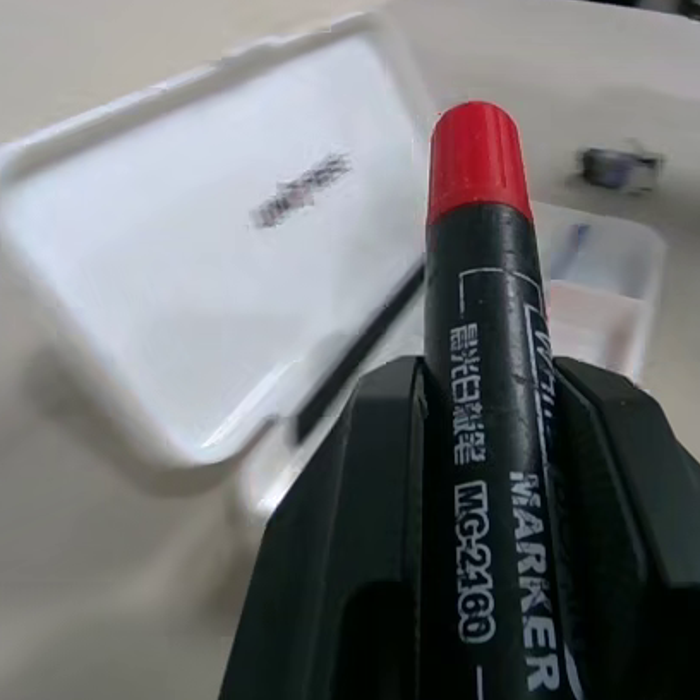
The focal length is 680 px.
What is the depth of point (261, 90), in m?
0.232
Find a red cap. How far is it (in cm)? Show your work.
Pixel: (477, 167)
Endpoints: (431, 163), (520, 159)
Span in the image = sqrt((520 - 431)**2 + (163 - 159)**2) = 89 px
True span ~ 1.7 cm
Distance = focal length * true span / span in the image = 680 * 1.7 / 89 = 13.0 cm
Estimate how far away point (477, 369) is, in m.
0.086
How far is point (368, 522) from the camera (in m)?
0.061
